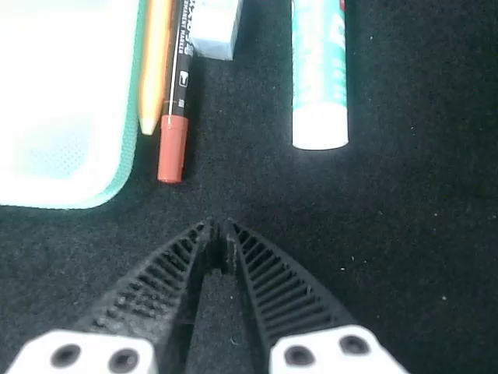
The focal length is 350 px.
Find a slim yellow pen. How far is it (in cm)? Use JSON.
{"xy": [153, 70], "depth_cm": 14.4}
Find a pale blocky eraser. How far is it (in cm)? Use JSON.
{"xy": [215, 27], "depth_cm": 14.3}
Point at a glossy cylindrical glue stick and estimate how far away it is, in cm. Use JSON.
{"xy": [319, 79], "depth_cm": 13.3}
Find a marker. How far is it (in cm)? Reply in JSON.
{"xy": [173, 140], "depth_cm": 14.6}
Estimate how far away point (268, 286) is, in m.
0.097
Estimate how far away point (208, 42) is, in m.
0.145
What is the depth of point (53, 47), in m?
0.155
